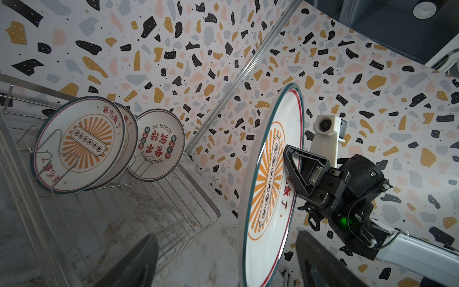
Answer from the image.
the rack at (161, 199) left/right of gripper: left
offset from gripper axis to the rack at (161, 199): 19 cm left, 25 cm down
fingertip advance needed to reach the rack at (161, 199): 30 cm
